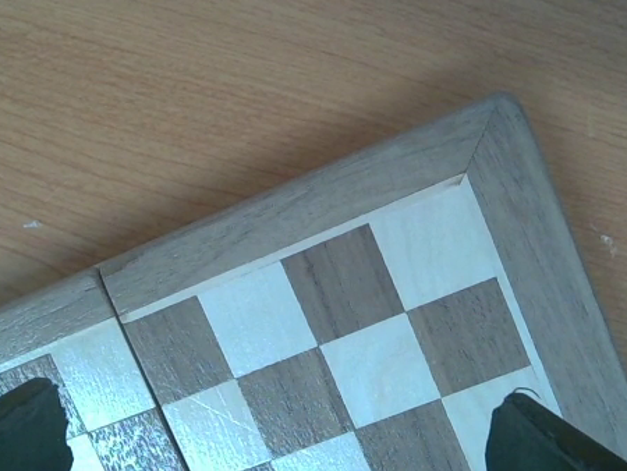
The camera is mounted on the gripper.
1. If I'm looking through this camera, how far away is point (478, 294)? Measure in mm. Answer in JSON.
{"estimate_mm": 174}
2. I'd like the distance from the camera to point (261, 395). Measure in mm. Answer in JSON.
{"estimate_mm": 180}
3. depth from camera for point (22, 82)
Measure in mm. Answer in JSON.
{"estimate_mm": 195}
4. What depth would a depth sensor at the camera report for point (250, 52)? Measure in mm. Answer in JSON.
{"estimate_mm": 191}
5. How far does point (152, 98) lie from the point of view of this shot? Measure in mm. Answer in JSON.
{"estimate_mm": 194}
6. Guess how far point (393, 225) is from the lens. Measure in mm. Answer in JSON.
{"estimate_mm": 172}
